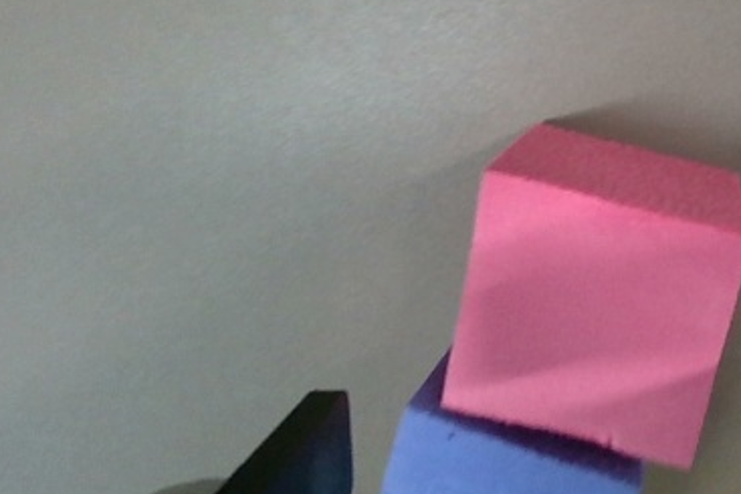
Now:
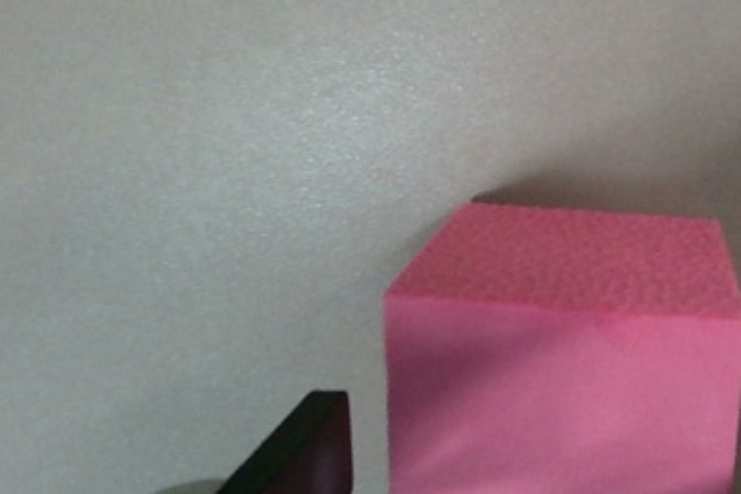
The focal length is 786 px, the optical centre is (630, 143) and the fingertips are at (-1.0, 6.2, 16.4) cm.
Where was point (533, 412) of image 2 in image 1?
[577, 279]
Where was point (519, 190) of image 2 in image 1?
[584, 121]
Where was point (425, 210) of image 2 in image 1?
[501, 125]
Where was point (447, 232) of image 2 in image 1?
[524, 141]
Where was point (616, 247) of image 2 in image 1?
[658, 174]
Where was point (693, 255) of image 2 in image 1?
[717, 191]
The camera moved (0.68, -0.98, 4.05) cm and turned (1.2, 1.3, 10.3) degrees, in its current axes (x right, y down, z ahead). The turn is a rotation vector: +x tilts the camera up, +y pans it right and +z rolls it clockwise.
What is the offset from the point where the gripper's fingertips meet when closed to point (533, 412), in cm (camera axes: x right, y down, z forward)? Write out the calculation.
Match in image 1: (577, 279)
Lens distortion: small
Without the rotation = (577, 279) rotated by (-1.2, -1.3, -10.3) degrees = (586, 305)
Disparity in y = 305 - 412 = -107 px
Pixels from centre = 305 - 143 = 162 px
Depth = (focal length * move down - pixels from centre * move ahead) / disparity = (786 * (-0.98) - 162 * 4.05) / (-107) = (-770.28 - 656.1) / (-107) = -1426.38 / (-107) = 13.3 cm
Right of the camera = (x - centre x) * depth / focal length = (533 - 630) * 13.3 / 786 = -1.6 cm
Down from the camera = (y - centre y) * depth / focal length = (412 - 143) * 13.3 / 786 = 4.6 cm
From the fingertips = (right, down, depth) - fingertips = (-1.6, 4.6, 13.3) - (-1.0, 6.2, 16.4) = (-0.6, -1.6, -3.1) cm
Between the fingers? no
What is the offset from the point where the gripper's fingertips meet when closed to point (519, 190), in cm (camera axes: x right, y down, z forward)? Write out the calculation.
Match in image 1: (584, 121)
Lens distortion: small
Without the rotation = (584, 121) rotated by (-1.2, -1.3, -10.3) degrees = (564, 148)
Disparity in x = 564 - 519 = 45 px
Pixels from centre = 564 - 630 = -66 px
Depth = (focal length * move right - pixels from centre * move ahead) / disparity = (786 * 0.68 - (-66) * 4.05) / 45 = (534.48 - (-267.3)) / 45 = 801.78 / 45 = 17.8 cm
Right of the camera = (x - centre x) * depth / focal length = (519 - 630) * 17.8 / 786 = -2.5 cm
Down from the camera = (y - centre y) * depth / focal length = (190 - 143) * 17.8 / 786 = 1.1 cm
From the fingertips = (right, down, depth) - fingertips = (-2.5, 1.1, 17.8) - (-1.0, 6.2, 16.4) = (-1.5, -5.1, 1.4) cm
Between the fingers? no
